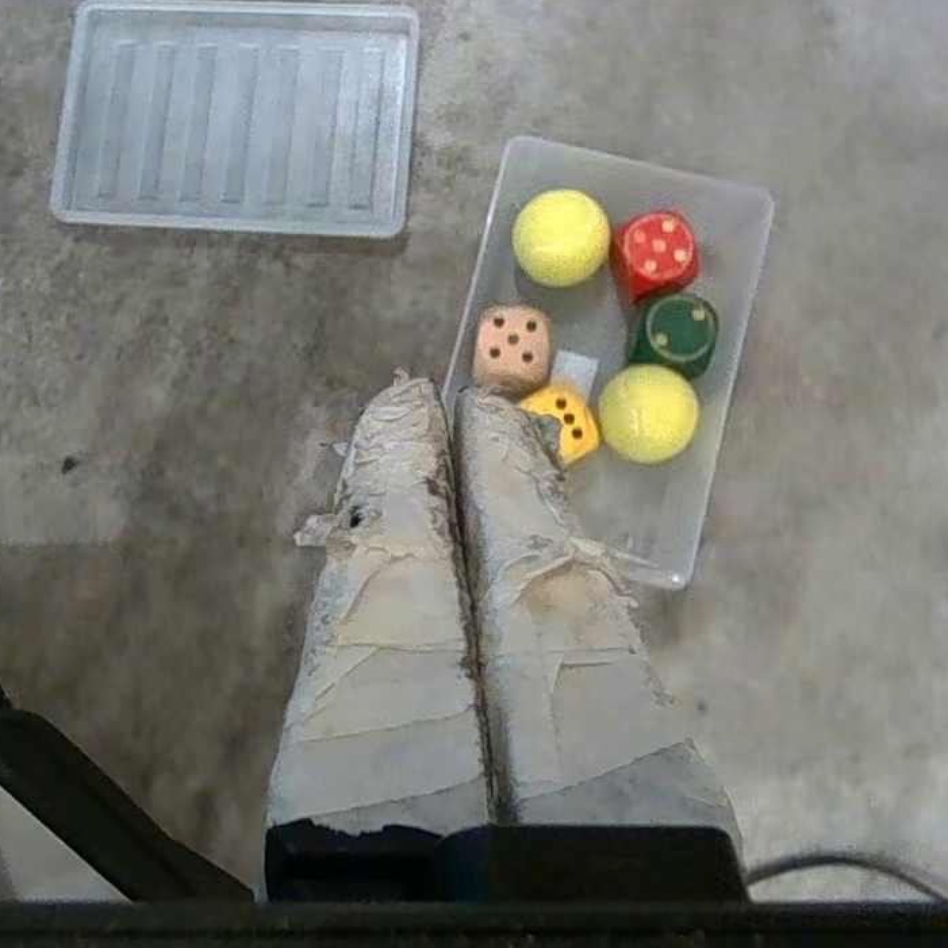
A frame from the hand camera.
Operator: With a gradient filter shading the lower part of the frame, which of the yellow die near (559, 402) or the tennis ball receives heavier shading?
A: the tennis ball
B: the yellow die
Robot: B
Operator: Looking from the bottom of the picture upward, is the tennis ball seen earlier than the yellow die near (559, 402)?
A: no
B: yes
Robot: A
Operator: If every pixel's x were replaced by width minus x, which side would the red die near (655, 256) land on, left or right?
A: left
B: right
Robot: A
